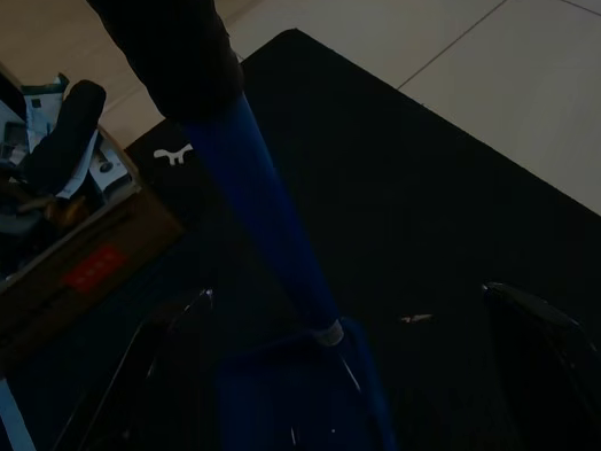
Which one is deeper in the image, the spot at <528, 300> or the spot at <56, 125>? The spot at <56, 125>.
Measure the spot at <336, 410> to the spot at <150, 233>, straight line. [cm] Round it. 41 centimeters.
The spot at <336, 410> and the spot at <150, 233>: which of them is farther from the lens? The spot at <150, 233>.
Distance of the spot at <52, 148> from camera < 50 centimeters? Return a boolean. False
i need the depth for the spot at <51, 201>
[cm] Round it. 75 centimeters.
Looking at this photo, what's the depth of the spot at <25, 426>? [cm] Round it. 73 centimeters.
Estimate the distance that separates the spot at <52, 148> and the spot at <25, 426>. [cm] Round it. 44 centimeters.
